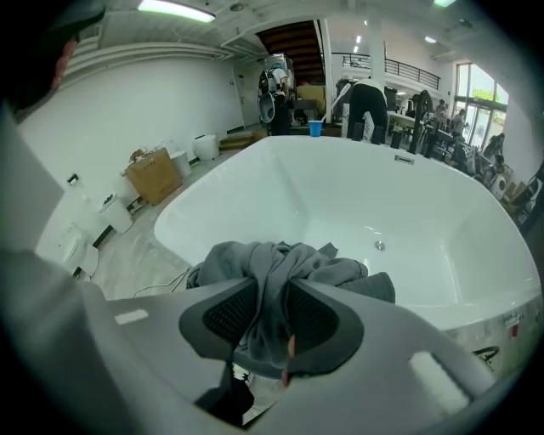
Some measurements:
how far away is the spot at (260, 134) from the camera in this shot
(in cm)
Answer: 276.3 cm
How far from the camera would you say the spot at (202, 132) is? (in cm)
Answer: 246.6 cm
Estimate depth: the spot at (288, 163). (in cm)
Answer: 65.8 cm
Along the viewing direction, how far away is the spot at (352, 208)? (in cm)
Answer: 63.3 cm
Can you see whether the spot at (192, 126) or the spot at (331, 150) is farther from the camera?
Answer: The spot at (192, 126)
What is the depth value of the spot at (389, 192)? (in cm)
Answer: 51.1 cm
